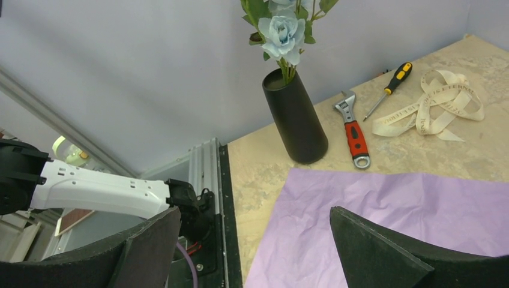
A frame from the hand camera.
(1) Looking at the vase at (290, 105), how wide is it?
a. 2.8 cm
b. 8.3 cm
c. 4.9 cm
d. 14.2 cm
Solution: b
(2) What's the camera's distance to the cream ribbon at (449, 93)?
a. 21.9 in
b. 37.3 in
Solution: a
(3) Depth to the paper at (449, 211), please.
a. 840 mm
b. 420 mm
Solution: b
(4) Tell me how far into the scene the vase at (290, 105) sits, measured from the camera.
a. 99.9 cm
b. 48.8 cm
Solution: b
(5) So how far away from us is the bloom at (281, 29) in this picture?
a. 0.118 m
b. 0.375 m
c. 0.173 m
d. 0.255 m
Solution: b
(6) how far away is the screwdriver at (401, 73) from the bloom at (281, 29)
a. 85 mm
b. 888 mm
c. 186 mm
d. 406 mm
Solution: d
